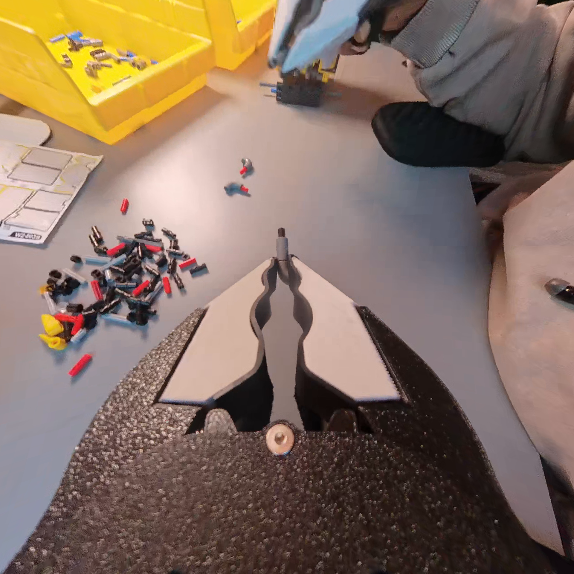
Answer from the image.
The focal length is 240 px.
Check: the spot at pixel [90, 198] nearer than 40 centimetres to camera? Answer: yes
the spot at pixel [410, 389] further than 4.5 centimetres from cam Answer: yes
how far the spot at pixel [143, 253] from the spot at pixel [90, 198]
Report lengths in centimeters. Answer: about 10.0 centimetres
